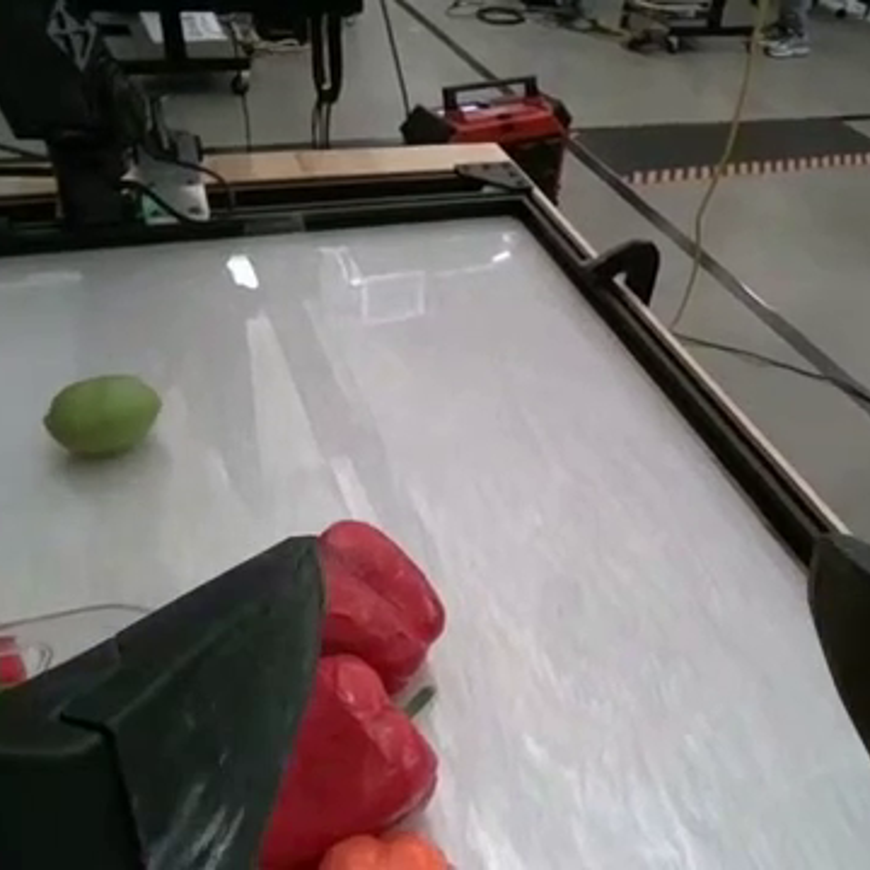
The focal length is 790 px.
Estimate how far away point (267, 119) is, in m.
3.23
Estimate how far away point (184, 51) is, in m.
3.44
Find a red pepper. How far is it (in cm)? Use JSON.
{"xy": [358, 781], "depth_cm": 28.0}
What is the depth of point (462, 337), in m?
0.62
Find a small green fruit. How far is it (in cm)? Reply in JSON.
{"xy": [102, 414], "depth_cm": 45.9}
